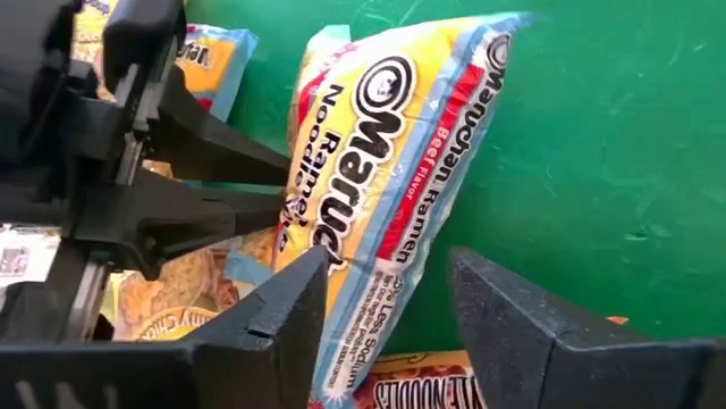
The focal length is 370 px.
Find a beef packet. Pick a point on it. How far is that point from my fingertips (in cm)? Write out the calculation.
Where the fingertips would meet: pixel (397, 267), depth ~ 10.9 cm
Beef packet: pixel (394, 98), depth ~ 10.8 cm
Forward = object depth - fingertip depth = 10.8 - 10.9 = -0.1 cm
Right of the fingertips ~ -0.1 cm
Down from the fingertips ~ -4.9 cm
Distance = sqrt(forward**2 + right**2 + down**2) = sqrt((-0.1)**2 + (-0.1)**2 + (-4.9)**2) = 4.9 cm
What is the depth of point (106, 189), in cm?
14.4
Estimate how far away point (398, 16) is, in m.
0.19
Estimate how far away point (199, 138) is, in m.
0.17
